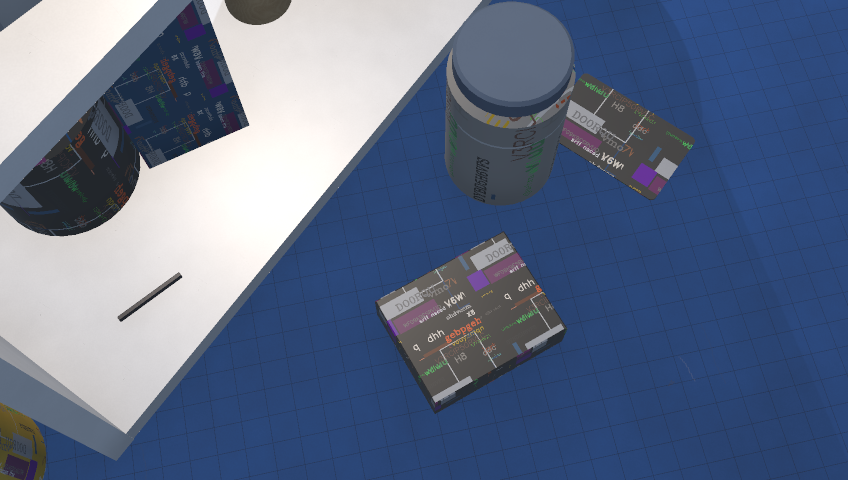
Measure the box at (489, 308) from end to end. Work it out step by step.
Real size ≈ 8.9 cm
Opposite edges: (403, 358), (536, 282)
Apparent size = sqrt((536 - 403)^2 + (358 - 282)^2) = 153 px
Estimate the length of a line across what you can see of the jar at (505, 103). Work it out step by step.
Real size ≈ 6.5 cm
Opposite edges: (446, 102), (568, 105)
Apparent size = sqrt((568 - 446)^2 + (105 - 102)^2) = 122 px
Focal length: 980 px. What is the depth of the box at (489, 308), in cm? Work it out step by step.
Depth = focal length * real size / apparent size = 980 * 8.9 / 153 = 57.0 cm
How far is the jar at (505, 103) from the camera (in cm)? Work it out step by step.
Depth = focal length * real size / apparent size = 980 * 6.5 / 122 = 52.2 cm
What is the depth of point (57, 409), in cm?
46.0
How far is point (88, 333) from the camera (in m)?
0.572
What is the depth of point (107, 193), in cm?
57.1
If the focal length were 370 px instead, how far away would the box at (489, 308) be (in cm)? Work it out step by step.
Depth = focal length * real size / apparent size = 370 * 8.9 / 153 = 21.5 cm
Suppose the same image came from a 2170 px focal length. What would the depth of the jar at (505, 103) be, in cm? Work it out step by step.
Depth = focal length * real size / apparent size = 2170 * 6.5 / 122 = 115.6 cm
